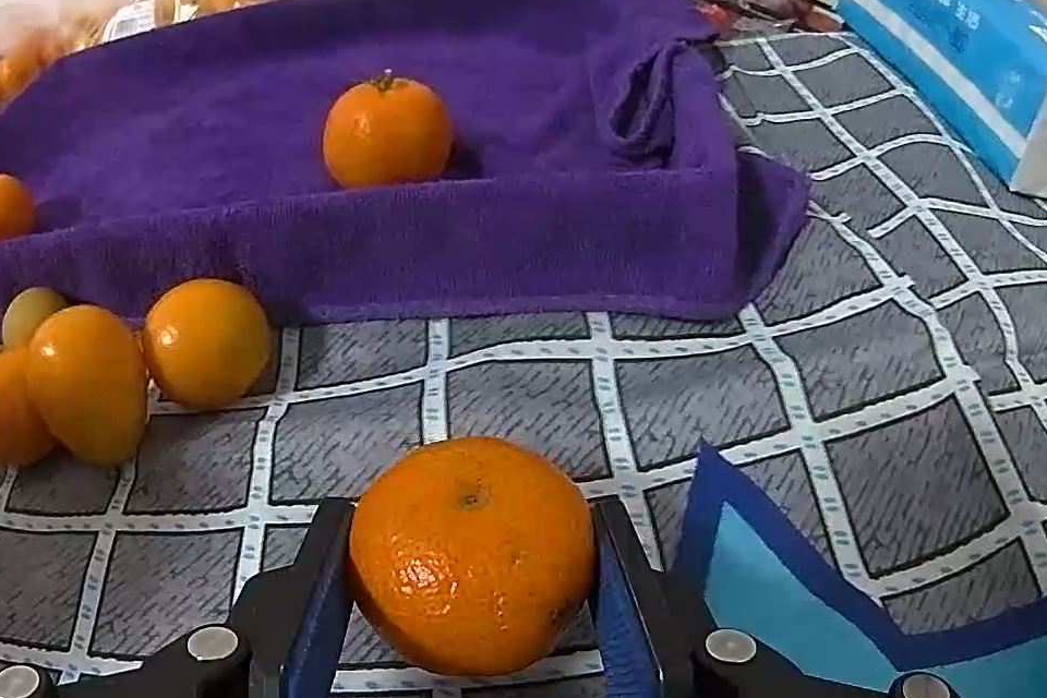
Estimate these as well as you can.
<question>Would the blue tissue pack have to move rightward in the image to sit directly above or below the dimpled mandarin near (471, 554)?
[A] yes
[B] no</question>
<answer>B</answer>
<question>If the image were flipped top-to-bottom, would the blue tissue pack lie to the left or right of the dimpled mandarin near (471, 554)?
[A] left
[B] right</question>
<answer>B</answer>
<question>Suppose the gripper picks items starting from the bottom of the frame and working up. Which of the blue tissue pack or the dimpled mandarin near (471, 554) does it pick first?
[A] the blue tissue pack
[B] the dimpled mandarin</question>
<answer>B</answer>
<question>With a gradient filter shading the upper part of the frame, which of the blue tissue pack or the dimpled mandarin near (471, 554) receives heavier shading?
[A] the blue tissue pack
[B] the dimpled mandarin</question>
<answer>A</answer>
